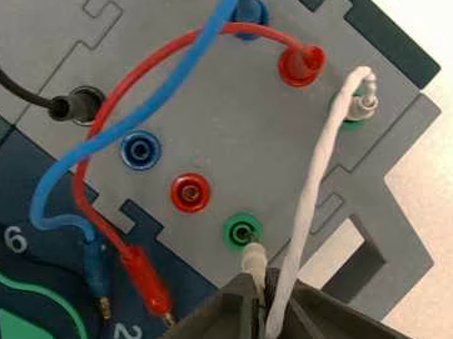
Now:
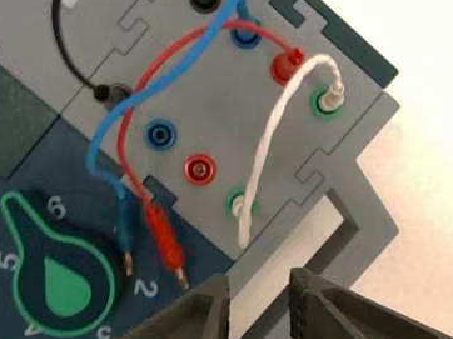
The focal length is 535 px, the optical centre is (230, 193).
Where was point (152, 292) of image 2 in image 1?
[135, 336]
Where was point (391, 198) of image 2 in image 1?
[415, 200]
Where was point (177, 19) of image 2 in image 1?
[158, 2]
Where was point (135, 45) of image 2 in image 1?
[106, 36]
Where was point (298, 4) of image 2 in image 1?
out of view
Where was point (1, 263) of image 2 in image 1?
out of view
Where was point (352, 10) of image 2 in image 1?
out of view
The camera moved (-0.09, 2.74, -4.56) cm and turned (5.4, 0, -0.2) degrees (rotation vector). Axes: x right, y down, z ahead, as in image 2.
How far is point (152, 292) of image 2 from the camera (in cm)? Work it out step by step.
Same point in image 1: (135, 336)
Lens distortion: small
Corrected for the turn = (135, 336) rotated by (-5.4, 0, 0.2) degrees = (132, 391)
Disparity in y = 391 − 292 = 99 px
Pixels from centre = 391 − 193 = 198 px
Depth = (focal length × move down − pixels from centre × move ahead) ÷ disparity = (535 × 2.74 − 198 × (-4.56)) ÷ 99 = (1465.9 − (-902.88)) ÷ 99 = 2368.78 ÷ 99 = 23.9 cm
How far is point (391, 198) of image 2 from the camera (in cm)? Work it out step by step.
Same point in image 1: (415, 200)
Lens distortion: small
Corrected for the turn = (415, 200) rotated by (-5.4, 0, 0.2) degrees = (416, 251)
Disparity in y = 251 − 198 = 53 px
Pixels from centre = 251 − 193 = 58 px
Depth = (focal length × move down − pixels from centre × move ahead) ÷ disparity = (535 × 2.74 − 58 × (-4.56)) ÷ 53 = (1465.9 − (-264.48)) ÷ 53 = 1730.38 ÷ 53 = 32.6 cm
